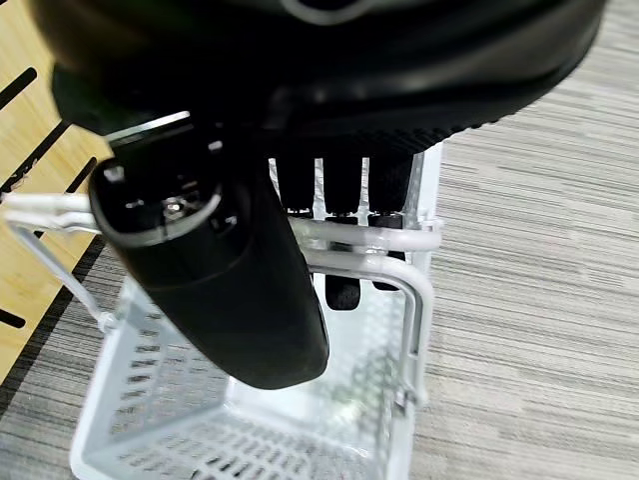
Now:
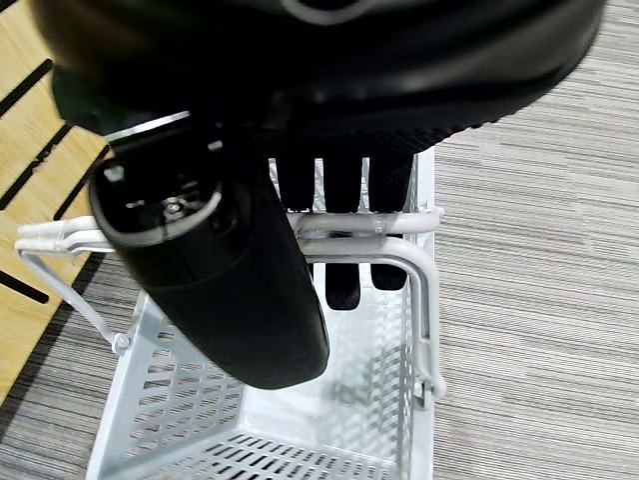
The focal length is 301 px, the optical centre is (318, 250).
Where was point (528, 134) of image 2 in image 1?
[525, 158]
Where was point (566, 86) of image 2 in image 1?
[563, 110]
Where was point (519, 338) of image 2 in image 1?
[517, 370]
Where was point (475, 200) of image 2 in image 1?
[473, 224]
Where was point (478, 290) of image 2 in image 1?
[475, 318]
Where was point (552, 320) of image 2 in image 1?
[549, 352]
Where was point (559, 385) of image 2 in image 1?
[555, 419]
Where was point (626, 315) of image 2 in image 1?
[621, 347]
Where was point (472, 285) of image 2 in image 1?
[469, 313]
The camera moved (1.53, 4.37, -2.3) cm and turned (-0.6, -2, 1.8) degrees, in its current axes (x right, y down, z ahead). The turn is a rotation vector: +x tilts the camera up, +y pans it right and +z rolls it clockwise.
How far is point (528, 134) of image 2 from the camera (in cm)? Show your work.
In image 1: (525, 158)
Lens distortion: small
Without the rotation = (525, 158) rotated by (0.6, 2, -1.8) degrees = (538, 145)
Shift in y = 145 - 134 = 11 px
Pixels from centre = 145 - 250 = -105 px
Depth = (focal length * move down - pixels from centre * move ahead) / shift = (301 * 4.37 - (-105) * (-2.3)) / 11 = (1315.37 - 241.5) / 11 = 1073.87 / 11 = 97.6 cm
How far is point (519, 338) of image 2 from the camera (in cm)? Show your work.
In image 1: (517, 370)
Lens distortion: small
Without the rotation = (517, 370) rotated by (0.6, 2, -1.8) degrees = (535, 363)
Shift in y = 363 - 338 = 25 px
Pixels from centre = 363 - 250 = 113 px
Depth = (focal length * move down - pixels from centre * move ahead) / shift = (301 * 4.37 - 113 * (-2.3)) / 25 = (1315.37 - (-259.9)) / 25 = 1575.27 / 25 = 63.0 cm
